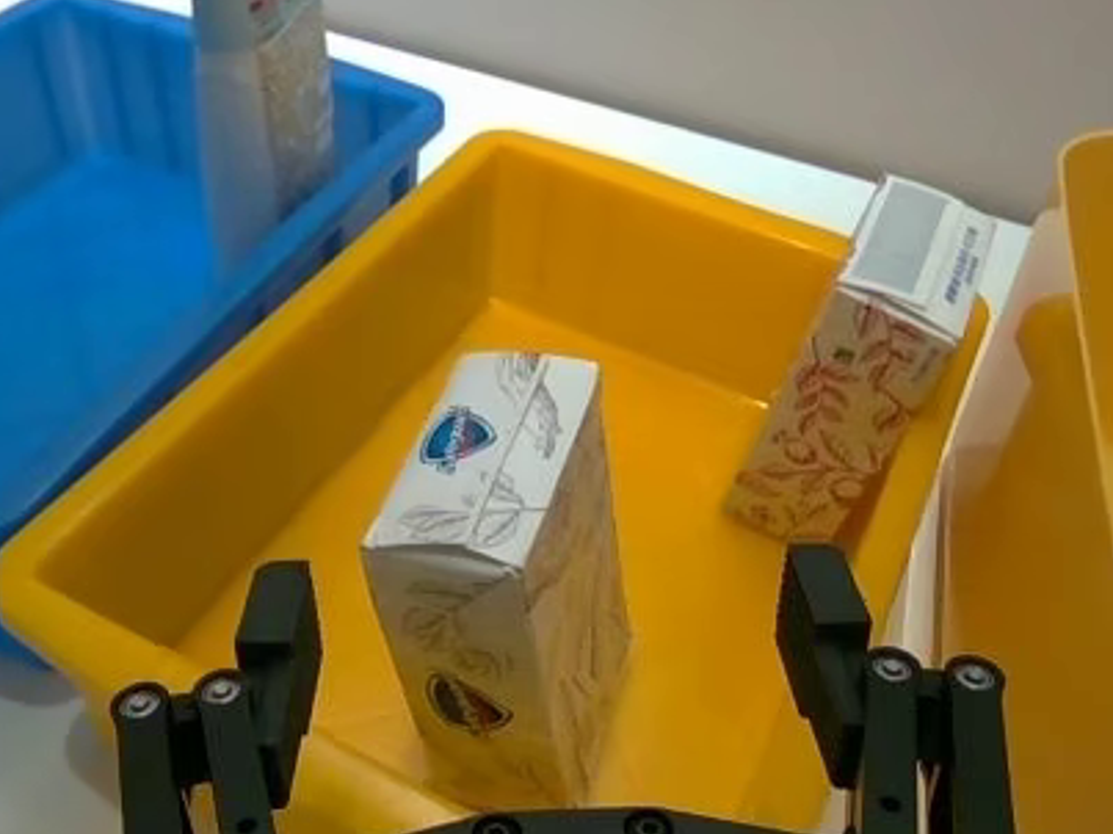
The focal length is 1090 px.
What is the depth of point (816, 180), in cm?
51.7
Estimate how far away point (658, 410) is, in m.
0.388
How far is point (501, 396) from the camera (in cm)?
23.2
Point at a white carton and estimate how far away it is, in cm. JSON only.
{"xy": [490, 537], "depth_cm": 20.5}
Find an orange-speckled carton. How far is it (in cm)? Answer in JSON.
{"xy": [843, 388], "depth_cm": 29.6}
